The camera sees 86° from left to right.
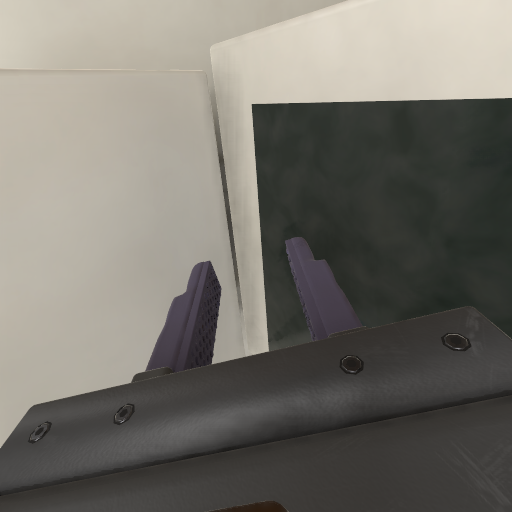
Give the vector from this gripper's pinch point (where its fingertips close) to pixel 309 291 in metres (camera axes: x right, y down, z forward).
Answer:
(0.022, 0.008, -0.051)

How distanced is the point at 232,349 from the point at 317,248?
317 mm

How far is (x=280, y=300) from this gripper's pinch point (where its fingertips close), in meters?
0.315

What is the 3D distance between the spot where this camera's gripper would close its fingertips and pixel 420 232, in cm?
16.3

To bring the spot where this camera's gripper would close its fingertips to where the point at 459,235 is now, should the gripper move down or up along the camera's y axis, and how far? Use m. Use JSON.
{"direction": "up", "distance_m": 0.021}

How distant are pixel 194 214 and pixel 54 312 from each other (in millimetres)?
193

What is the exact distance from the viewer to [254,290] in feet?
1.709

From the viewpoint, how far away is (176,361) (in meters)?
0.089

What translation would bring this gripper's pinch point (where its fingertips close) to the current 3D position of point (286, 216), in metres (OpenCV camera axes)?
(0.043, -0.058, 0.211)

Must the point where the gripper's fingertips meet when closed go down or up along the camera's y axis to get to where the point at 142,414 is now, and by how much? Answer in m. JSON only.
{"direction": "down", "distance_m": 0.029}

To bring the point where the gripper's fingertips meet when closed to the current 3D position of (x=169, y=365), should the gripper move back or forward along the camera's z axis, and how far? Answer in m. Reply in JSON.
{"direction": "back", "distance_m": 0.066}

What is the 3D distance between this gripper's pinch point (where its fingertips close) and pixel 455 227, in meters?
0.166

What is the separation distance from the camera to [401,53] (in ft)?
0.640

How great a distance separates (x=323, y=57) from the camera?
24.2 cm

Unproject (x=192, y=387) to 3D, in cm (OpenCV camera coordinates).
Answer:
(-1.4, 3.0, 6.2)

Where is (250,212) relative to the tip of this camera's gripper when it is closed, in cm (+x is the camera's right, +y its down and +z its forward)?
(-0.6, -7.4, 27.8)

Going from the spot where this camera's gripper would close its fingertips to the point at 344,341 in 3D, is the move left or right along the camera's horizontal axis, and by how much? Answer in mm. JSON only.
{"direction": "right", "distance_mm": 22}

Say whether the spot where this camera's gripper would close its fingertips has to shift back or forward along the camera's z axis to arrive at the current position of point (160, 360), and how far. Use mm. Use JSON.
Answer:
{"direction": "back", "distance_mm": 62}

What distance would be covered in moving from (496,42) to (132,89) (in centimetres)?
28.2

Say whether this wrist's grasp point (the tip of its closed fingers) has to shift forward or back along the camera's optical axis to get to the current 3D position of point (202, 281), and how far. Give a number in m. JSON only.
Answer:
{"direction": "back", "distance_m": 0.022}
